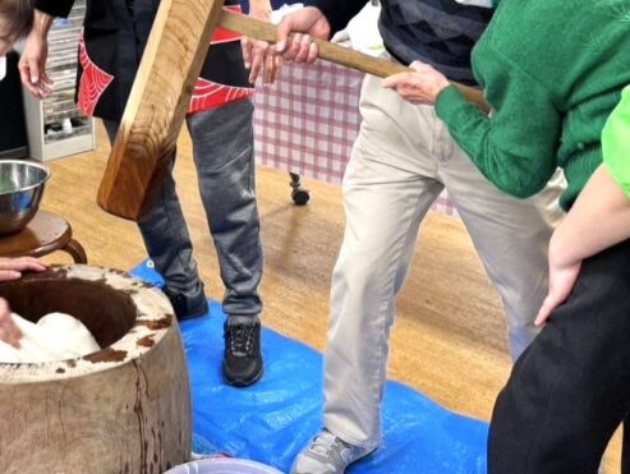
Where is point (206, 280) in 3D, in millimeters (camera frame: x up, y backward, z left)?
(-118, -2628, 297)

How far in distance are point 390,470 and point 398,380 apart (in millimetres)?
339

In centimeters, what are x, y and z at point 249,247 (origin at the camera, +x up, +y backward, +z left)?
(-2, -216, 15)

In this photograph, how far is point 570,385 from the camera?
4.12 feet

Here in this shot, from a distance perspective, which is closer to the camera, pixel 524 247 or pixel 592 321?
pixel 592 321

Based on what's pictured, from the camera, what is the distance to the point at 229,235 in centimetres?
214

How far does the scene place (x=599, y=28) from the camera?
1166 millimetres

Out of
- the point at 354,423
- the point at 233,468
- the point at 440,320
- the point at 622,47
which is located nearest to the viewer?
the point at 622,47

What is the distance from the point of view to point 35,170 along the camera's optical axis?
7.31 ft

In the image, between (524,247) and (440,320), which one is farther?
(440,320)

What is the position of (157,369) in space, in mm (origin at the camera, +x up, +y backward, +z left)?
(-196, -1432, 234)

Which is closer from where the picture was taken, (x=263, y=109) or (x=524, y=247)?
(x=524, y=247)

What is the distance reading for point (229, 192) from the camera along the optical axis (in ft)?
6.87

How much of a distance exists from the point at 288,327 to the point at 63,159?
1.57 metres

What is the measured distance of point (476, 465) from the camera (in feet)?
6.24

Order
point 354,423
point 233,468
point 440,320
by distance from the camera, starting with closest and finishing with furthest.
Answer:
point 233,468 → point 354,423 → point 440,320

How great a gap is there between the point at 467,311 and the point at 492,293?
13cm

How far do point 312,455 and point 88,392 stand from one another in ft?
1.91

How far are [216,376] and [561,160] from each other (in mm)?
1116

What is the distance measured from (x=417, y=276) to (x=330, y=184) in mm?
724

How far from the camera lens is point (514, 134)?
1261 millimetres

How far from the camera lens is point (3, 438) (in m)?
1.34

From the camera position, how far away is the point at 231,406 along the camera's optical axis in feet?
6.76
